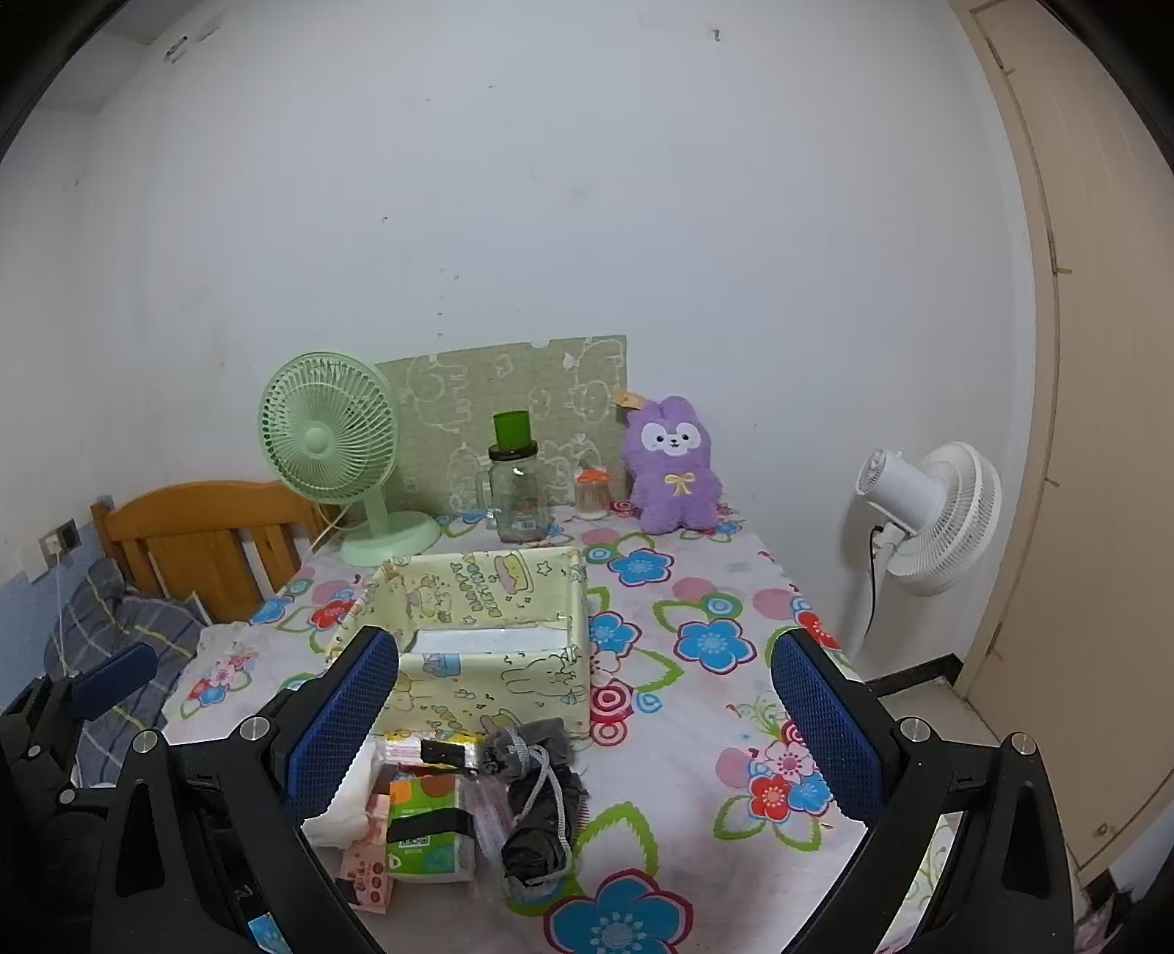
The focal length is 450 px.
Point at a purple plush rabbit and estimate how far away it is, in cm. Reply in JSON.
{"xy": [666, 445], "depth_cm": 66.2}
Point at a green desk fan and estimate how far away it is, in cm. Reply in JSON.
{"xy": [328, 428], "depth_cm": 50.5}
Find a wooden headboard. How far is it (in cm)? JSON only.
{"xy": [221, 508], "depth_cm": 74.4}
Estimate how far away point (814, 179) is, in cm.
58.5
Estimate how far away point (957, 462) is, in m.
0.590
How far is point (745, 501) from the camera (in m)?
0.810
